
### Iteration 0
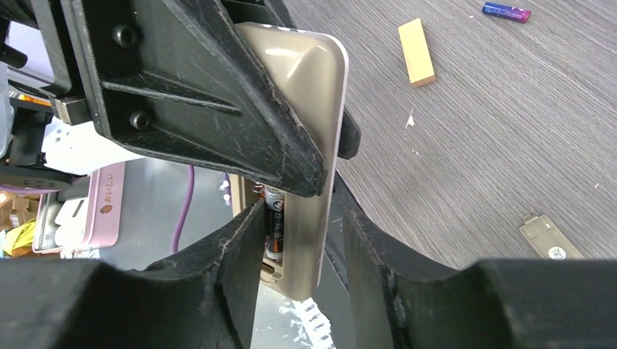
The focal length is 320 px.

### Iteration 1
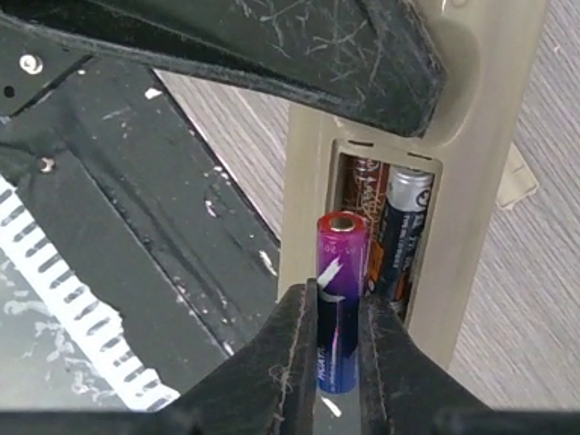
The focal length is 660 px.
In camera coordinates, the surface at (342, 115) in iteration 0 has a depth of 115 millimetres.
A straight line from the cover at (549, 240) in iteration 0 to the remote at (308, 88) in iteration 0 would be 267 millimetres long.
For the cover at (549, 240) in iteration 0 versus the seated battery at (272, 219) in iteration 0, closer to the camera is the seated battery.
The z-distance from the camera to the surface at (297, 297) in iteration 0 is 158 millimetres.
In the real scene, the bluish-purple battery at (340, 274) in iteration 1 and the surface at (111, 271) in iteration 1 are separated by 259 millimetres, point to point.
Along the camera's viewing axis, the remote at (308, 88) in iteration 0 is 103 millimetres out.
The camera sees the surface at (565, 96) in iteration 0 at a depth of 277 millimetres.
